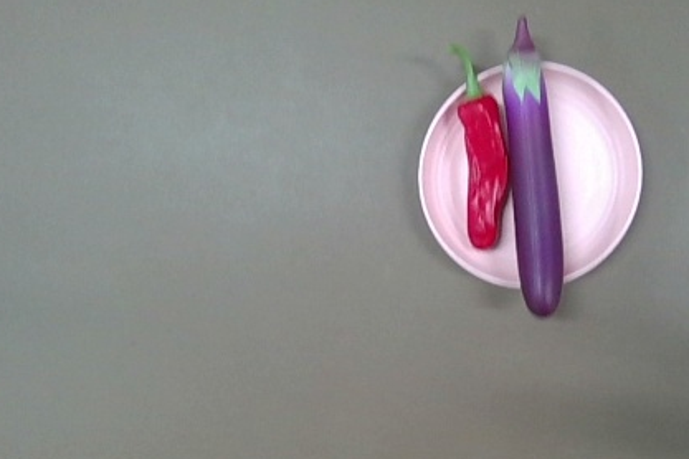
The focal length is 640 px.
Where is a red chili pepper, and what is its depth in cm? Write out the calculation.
Pixel: (481, 116)
Endpoints: (477, 81), (492, 247)
Span in pixels = sqrt((492 - 477)^2 + (247 - 81)^2) = 167 px
Actual span: about 14.5 cm
Distance from the camera = focal length * actual span / span in pixels = 640 * 14.5 / 167 = 55.6 cm
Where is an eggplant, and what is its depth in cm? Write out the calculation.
Pixel: (532, 165)
Endpoints: (519, 19), (546, 316)
Span in pixels = sqrt((546 - 519)^2 + (316 - 19)^2) = 298 px
Actual span: about 25.4 cm
Distance from the camera = focal length * actual span / span in pixels = 640 * 25.4 / 298 = 54.6 cm
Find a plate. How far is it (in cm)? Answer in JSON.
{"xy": [595, 139], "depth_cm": 58.0}
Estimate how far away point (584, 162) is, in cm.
58.4
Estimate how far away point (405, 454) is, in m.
0.635
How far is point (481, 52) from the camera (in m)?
0.585
